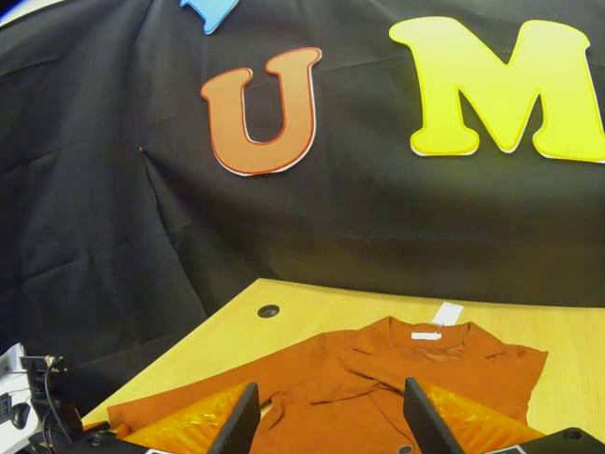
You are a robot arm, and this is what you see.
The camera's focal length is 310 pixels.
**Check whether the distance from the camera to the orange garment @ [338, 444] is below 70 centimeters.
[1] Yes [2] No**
[1] Yes

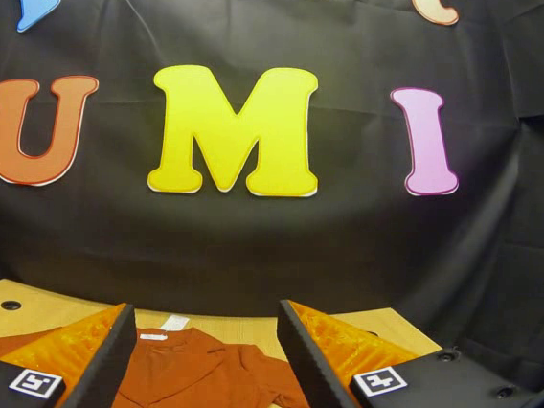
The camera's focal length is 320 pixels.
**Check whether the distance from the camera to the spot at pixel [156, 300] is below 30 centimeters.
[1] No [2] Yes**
[1] No

